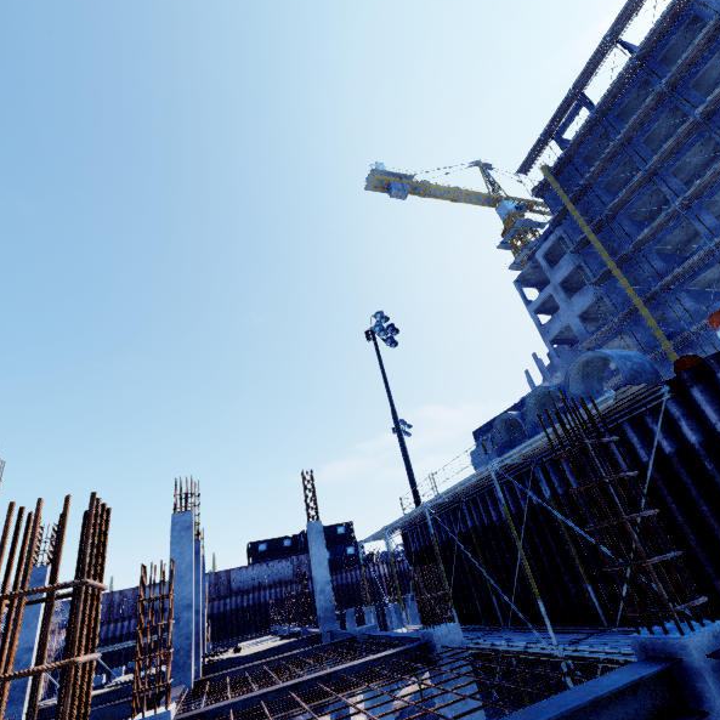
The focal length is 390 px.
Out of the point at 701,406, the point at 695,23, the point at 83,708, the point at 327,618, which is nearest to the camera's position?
the point at 83,708

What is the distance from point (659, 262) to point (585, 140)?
1398 centimetres

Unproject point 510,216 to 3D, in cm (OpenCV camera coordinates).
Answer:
(2347, -2216, 6063)

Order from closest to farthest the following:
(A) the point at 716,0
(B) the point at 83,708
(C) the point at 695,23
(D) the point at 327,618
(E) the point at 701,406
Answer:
1. (B) the point at 83,708
2. (E) the point at 701,406
3. (D) the point at 327,618
4. (A) the point at 716,0
5. (C) the point at 695,23

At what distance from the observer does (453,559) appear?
14390 millimetres

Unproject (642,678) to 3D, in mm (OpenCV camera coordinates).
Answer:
(2299, 2584, 3046)

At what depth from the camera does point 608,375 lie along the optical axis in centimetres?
3355

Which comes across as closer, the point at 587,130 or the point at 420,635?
the point at 420,635

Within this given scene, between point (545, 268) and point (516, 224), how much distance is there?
20896 millimetres

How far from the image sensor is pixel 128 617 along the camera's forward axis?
3230 centimetres

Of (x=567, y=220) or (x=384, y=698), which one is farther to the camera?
(x=567, y=220)

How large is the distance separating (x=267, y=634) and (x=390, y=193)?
53045 millimetres

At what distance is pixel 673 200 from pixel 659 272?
5177 mm

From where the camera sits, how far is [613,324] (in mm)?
31338

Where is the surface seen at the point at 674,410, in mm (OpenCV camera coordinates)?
(5991, 979, 7274)

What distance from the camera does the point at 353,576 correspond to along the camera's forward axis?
3873cm

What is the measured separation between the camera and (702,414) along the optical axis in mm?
6949

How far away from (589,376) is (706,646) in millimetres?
8105

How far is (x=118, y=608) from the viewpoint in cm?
3426

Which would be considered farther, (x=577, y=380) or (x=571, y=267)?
(x=571, y=267)

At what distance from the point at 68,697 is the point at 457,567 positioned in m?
14.5

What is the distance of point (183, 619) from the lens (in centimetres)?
1013

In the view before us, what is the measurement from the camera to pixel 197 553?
15267 mm
